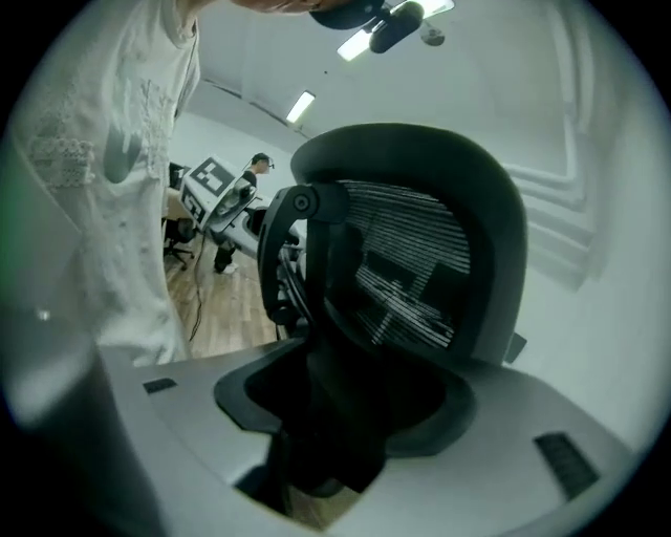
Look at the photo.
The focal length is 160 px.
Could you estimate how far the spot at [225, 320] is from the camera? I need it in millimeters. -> 1189
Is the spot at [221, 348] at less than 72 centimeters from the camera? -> No.
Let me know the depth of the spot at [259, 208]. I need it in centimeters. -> 23.3
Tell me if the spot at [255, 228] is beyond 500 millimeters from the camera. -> No.
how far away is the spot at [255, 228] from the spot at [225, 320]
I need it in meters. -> 1.375
